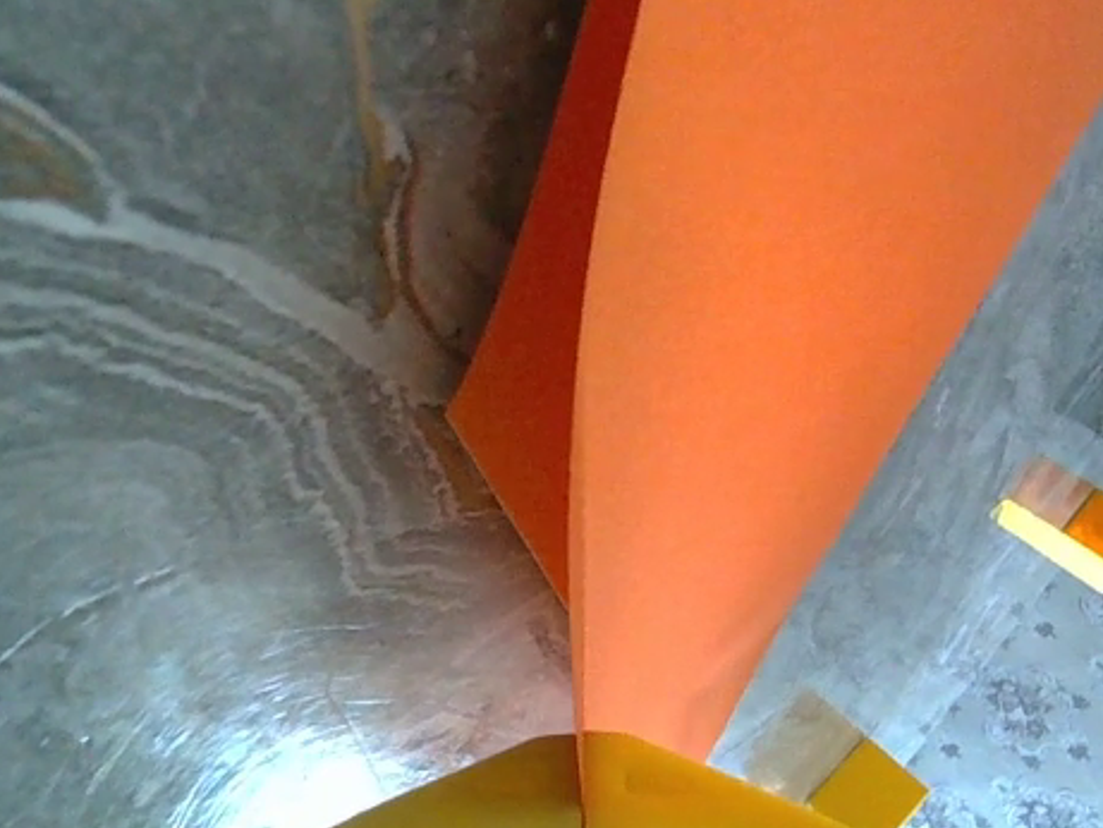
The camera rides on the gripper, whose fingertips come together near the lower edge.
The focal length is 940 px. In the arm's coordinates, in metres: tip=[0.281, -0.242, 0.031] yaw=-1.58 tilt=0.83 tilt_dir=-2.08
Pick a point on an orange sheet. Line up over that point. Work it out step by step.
Orange sheet: at (879, 44)
Where the gripper would land: (458, 667)
Gap right in the picture ~ 0.054 m
Gap up in the picture ~ 0.053 m
Picture right, in the arm's axes = (cos(yaw), sin(yaw)) = (cos(-1.58), sin(-1.58)) = (-0.009, -1.000)
Picture up, in the arm's axes = (-sin(yaw), cos(yaw)) = (1.000, -0.009)
Move = gap right * picture right + gap up * picture up = 0.054 * (-0.009, -1.000) + 0.053 * (1.000, -0.009) = (0.053, -0.054) m
New position = tip + move = (0.281, -0.242) + (0.053, -0.054) = (0.334, -0.296) m
Distance to move = sqrt(0.053**2 + (-0.054)**2) = 0.076 m
Lined up before moving (within 0.02 m)? 0.076 >= 0.02, so no
